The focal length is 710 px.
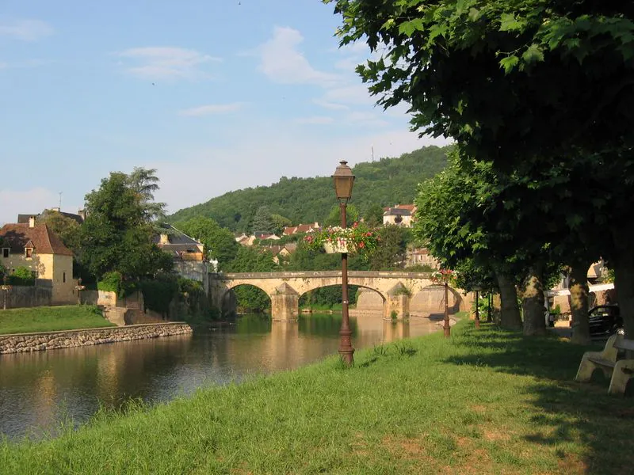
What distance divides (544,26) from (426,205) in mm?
17601

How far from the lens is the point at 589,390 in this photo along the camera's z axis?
34.7ft

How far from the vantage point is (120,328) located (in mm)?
48188

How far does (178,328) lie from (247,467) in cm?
5017

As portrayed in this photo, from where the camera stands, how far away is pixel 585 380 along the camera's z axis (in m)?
11.6

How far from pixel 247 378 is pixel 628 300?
7527 mm

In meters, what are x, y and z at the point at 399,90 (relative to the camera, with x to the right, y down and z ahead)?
(0.81, -1.46, 6.99)

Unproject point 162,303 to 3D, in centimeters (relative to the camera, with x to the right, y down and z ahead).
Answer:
(-1301, 558, 5959)

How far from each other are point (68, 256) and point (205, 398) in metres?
44.7

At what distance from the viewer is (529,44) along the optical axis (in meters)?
6.00

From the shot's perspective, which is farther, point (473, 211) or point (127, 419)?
point (473, 211)

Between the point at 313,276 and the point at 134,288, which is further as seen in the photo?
the point at 313,276

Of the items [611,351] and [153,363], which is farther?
[153,363]

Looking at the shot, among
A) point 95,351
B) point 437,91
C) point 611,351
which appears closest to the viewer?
point 437,91

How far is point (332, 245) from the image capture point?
1523 centimetres

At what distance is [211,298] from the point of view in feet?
255

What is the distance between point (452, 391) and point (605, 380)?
308 cm

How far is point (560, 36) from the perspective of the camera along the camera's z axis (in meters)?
5.26

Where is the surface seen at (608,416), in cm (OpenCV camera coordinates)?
(351, 216, 850)

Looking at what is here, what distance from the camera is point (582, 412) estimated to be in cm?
868

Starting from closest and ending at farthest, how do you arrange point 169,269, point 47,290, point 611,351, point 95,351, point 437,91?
point 437,91
point 611,351
point 95,351
point 47,290
point 169,269

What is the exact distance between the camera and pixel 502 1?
20.0 ft

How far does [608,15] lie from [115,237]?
50021 millimetres
